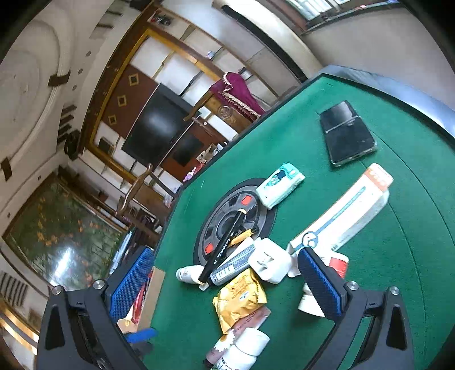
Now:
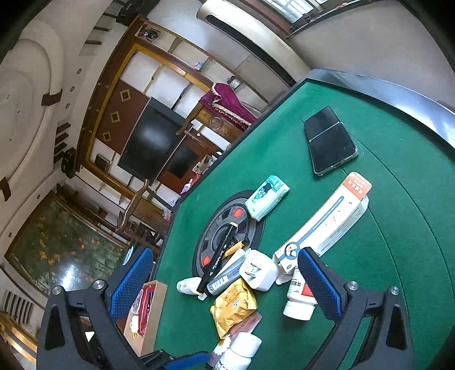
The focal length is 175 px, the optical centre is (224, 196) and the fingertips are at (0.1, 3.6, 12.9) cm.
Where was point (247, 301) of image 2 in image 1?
[257, 293]
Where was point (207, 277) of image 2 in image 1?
[210, 266]
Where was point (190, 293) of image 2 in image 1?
[191, 281]
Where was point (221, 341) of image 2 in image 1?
[223, 336]
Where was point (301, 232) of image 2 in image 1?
[320, 222]
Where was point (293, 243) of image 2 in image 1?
[311, 232]
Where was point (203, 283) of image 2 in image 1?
[205, 272]
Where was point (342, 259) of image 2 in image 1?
[361, 252]
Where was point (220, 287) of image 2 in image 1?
[225, 277]
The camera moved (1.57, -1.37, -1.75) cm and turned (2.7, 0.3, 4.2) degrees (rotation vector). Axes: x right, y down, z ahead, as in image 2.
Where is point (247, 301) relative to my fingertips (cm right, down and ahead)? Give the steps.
Match in image 1: (257, 293)
Lens distortion: too large to triangulate
Estimated depth ≈ 17.8 cm
Right of the camera ≈ 2.6 cm
Down from the camera ≈ 12.2 cm
From the fingertips = (right, down, depth) - fingertips = (2.6, 12.2, 17.8) - (0.1, 3.6, 12.9) = (2.5, 8.6, 4.9) cm
Between the fingers? no
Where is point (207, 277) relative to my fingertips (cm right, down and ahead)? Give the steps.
Match in image 1: (210, 266)
Lens distortion: small
Without the rotation = (210, 266) rotated by (-2.7, -0.3, -4.2) degrees = (214, 277)
Disparity in x = 214 - 207 = 7 px, too small to triangulate
Estimated depth ≈ 28.7 cm
Right of the camera ≈ -3.2 cm
Down from the camera ≈ 14.4 cm
From the fingertips = (right, down, depth) - fingertips = (-3.2, 14.4, 28.7) - (0.1, 3.6, 12.9) = (-3.3, 10.8, 15.8) cm
Between the fingers? no
